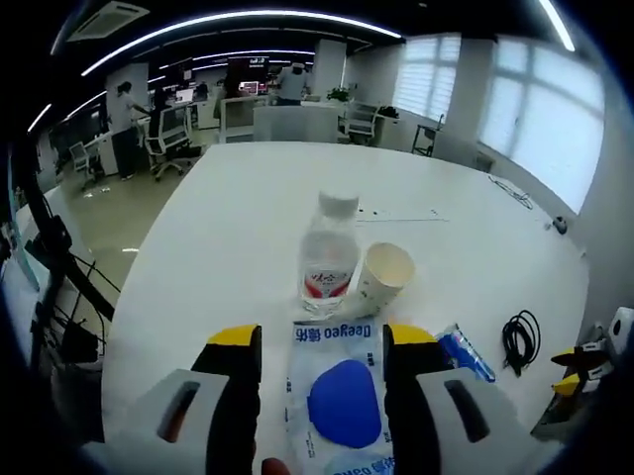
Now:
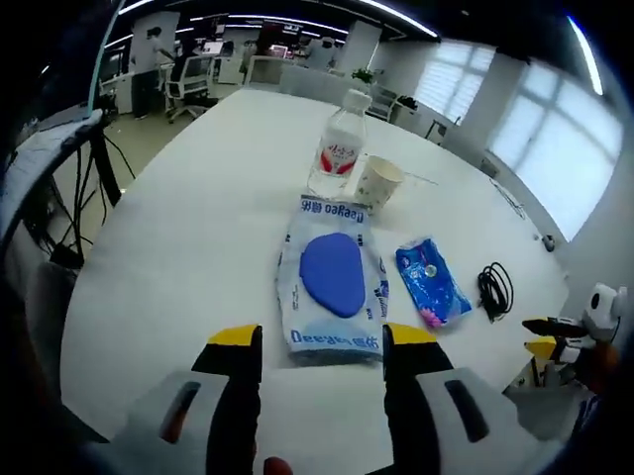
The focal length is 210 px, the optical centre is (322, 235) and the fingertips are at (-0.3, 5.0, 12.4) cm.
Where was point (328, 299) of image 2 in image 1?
[343, 436]
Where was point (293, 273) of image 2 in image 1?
[303, 421]
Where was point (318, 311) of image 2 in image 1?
[334, 450]
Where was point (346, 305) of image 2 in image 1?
[362, 436]
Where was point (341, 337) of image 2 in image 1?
[360, 468]
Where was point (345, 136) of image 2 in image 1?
[326, 259]
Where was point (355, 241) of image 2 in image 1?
[364, 364]
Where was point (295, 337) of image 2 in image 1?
out of view
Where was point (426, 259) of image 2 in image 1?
[447, 354]
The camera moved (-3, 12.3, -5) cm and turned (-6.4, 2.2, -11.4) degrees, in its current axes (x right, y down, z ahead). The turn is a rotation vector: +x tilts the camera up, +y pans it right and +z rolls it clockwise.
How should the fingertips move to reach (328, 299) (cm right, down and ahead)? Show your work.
In image 1: (343, 436)
Lens distortion: too large to triangulate
Depth ≈ 20.6 cm
Right of the camera ≈ 0.6 cm
Down from the camera ≈ 6.5 cm
From the fingertips = (right, down, depth) - fingertips = (0.6, 6.5, 20.6) - (-0.3, 5.0, 12.4) = (0.9, 1.5, 8.2) cm
Is that point where the fingertips would close? no
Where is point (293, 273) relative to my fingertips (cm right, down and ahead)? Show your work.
In image 1: (303, 421)
Lens distortion: too large to triangulate
Depth ≈ 21.3 cm
Right of the camera = (x - centre x) · depth / focal length = (293 - 322) · 21.3 / 210 = -2.9 cm
Down from the camera = (y - centre y) · depth / focal length = (273 - 235) · 21.3 / 210 = 3.9 cm
From the fingertips = (right, down, depth) - fingertips = (-2.9, 3.9, 21.3) - (-0.3, 5.0, 12.4) = (-2.6, -1.1, 8.9) cm
Is that point where the fingertips would close? no
